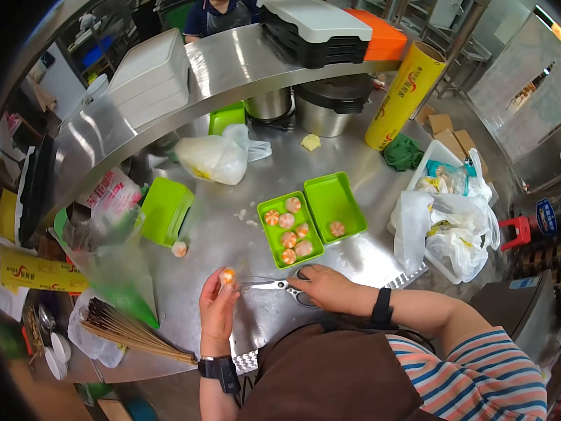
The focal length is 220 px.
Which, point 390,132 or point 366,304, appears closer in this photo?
point 366,304

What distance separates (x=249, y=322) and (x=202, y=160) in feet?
1.378

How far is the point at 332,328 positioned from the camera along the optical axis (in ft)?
1.077

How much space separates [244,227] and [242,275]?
0.120 m

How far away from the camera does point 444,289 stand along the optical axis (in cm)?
114.1

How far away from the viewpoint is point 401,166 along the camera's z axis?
57.4 centimetres

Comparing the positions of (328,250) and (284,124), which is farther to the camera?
(284,124)

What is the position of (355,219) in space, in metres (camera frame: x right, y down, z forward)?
(0.188, 0.023, 0.520)

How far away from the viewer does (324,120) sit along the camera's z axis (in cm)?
59.8

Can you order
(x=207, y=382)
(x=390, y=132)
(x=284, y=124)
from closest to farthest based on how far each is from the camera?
(x=207, y=382)
(x=390, y=132)
(x=284, y=124)

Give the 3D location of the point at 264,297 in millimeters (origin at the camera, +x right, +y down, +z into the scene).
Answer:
(-42, 208, 489)

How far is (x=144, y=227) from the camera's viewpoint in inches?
18.95

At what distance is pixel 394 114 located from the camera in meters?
0.465

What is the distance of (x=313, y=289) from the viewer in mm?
404

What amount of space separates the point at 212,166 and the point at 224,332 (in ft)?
1.193

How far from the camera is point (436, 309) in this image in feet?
0.828

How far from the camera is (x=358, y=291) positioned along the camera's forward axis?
1.173 feet

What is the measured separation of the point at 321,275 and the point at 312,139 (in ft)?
1.299

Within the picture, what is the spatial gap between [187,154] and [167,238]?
0.218 meters

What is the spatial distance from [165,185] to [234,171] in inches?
7.28

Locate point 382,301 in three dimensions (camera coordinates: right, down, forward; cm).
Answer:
(17.5, 15.9, 32.1)

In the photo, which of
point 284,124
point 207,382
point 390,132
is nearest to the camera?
point 207,382

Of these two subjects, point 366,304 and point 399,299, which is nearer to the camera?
point 399,299
